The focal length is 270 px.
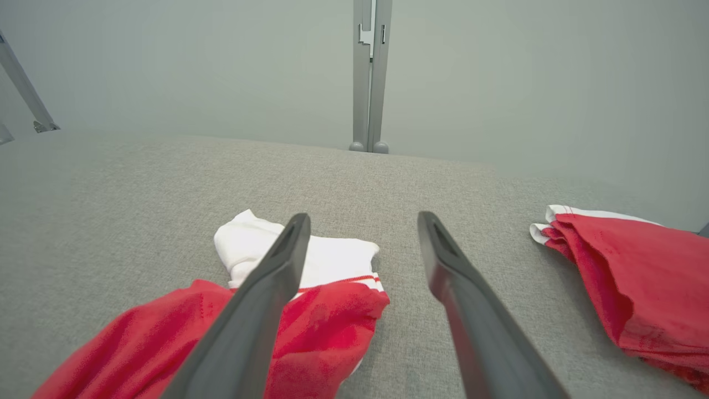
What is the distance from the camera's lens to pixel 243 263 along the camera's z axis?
181 millimetres

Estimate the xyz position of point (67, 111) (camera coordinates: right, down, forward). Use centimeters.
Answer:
(-79.0, -23.8, 71.5)

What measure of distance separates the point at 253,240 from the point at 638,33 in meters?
0.71

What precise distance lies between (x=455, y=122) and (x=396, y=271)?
0.49m

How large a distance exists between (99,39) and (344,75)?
1.862 feet

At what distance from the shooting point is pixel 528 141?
0.61 metres

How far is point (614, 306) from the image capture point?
16.8cm

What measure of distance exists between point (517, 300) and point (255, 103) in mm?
636

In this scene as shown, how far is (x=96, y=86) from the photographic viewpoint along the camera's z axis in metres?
0.66

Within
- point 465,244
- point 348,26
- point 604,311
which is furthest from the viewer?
point 348,26

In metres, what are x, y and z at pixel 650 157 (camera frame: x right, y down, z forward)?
(0.671, -0.092, 0.592)

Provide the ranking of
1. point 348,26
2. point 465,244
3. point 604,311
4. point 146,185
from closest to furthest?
point 604,311 → point 465,244 → point 146,185 → point 348,26

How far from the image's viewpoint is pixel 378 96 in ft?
1.96

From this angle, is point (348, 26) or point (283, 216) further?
point (348, 26)

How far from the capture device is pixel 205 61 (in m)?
0.59

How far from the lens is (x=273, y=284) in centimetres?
7.5

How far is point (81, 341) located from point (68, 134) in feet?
1.36

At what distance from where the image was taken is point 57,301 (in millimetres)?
185

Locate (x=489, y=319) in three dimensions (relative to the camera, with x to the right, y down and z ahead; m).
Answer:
(0.033, 0.030, 0.066)

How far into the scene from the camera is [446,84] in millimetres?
563

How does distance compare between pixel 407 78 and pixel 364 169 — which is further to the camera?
pixel 407 78

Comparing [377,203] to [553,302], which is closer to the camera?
[553,302]

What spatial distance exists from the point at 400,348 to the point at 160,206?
25.4 centimetres
